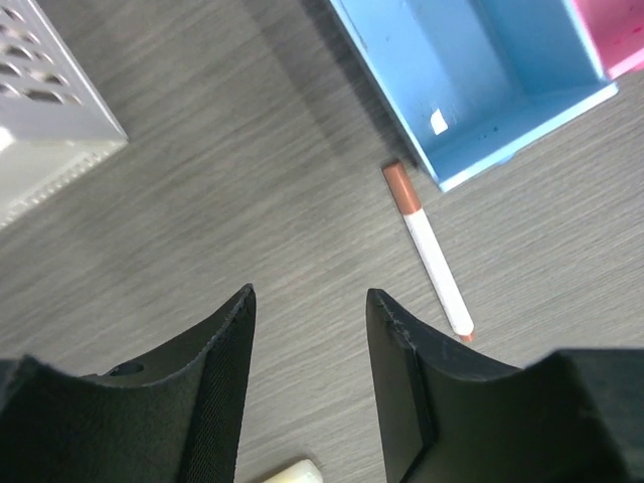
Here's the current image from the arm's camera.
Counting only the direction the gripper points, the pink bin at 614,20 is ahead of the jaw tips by 5.6 in.
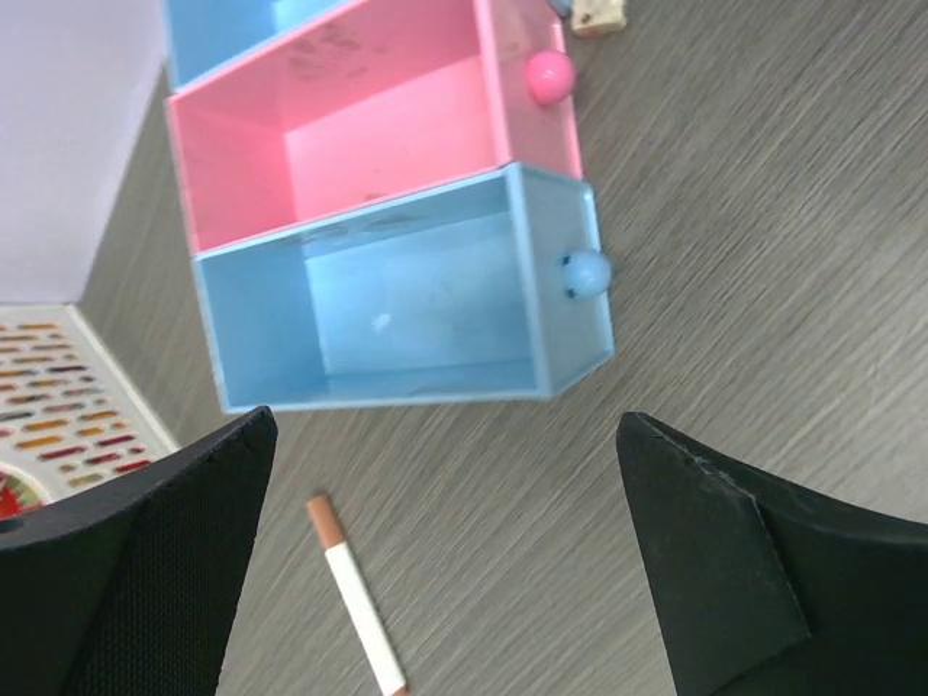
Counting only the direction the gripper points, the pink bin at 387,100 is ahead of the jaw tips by 7.7 in.
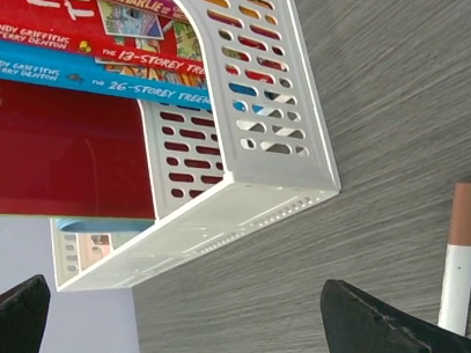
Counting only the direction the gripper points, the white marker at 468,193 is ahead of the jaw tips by 2.7 in.
